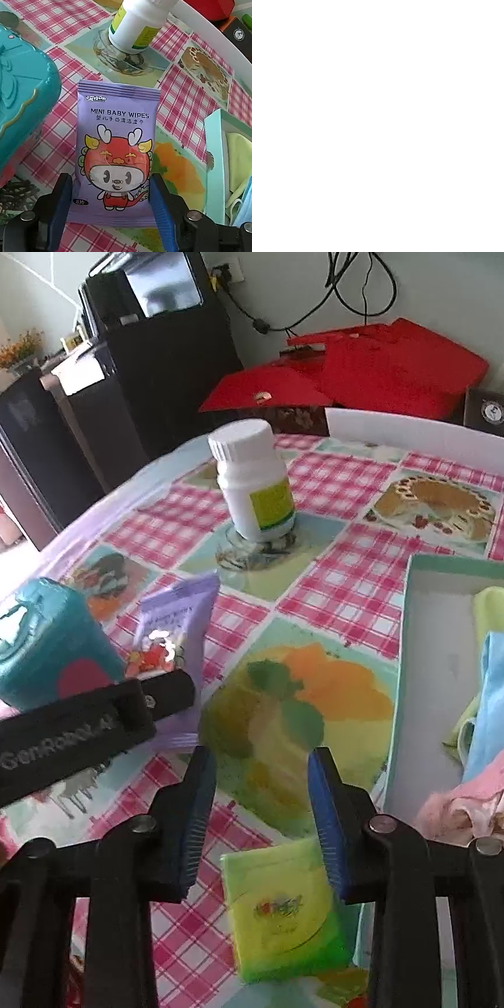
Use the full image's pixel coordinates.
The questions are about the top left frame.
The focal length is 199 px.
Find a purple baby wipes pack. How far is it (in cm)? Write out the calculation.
Pixel: (114, 151)
Opposite edges: (76, 152), (152, 157)
Apparent span = √((152 - 76)² + (157 - 152)²) = 76 px
Actual span ≈ 4.9 cm
Depth = focal length · actual span / apparent span = 199 · 4.9 / 76 = 12.8 cm
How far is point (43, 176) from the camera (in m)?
0.149
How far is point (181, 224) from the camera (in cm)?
7.3
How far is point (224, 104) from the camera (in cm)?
29.4
